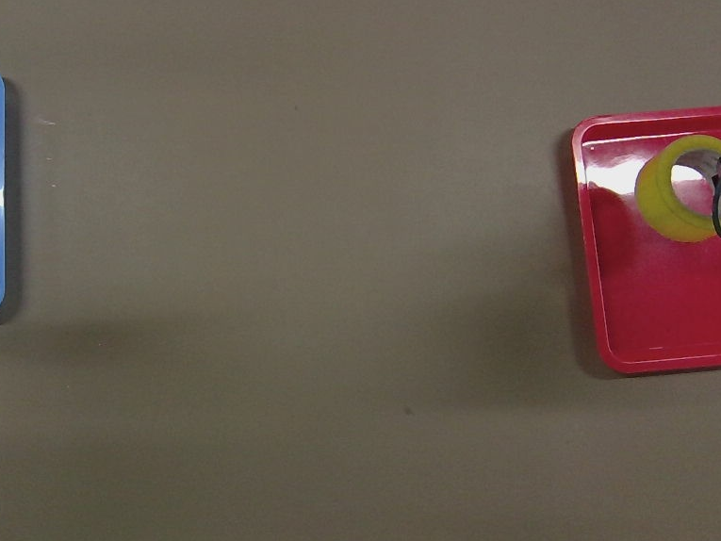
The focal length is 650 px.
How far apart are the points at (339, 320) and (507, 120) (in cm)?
35.6
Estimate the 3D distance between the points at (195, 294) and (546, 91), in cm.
54.9
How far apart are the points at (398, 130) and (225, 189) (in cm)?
24.7
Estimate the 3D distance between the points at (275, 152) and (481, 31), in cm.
32.9
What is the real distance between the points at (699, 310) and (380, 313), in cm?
41.6
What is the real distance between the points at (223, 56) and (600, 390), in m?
0.669
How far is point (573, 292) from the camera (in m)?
0.849
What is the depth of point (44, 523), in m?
0.815
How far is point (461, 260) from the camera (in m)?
0.853
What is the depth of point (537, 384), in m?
0.842
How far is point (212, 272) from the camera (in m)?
0.852
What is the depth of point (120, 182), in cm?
87.2
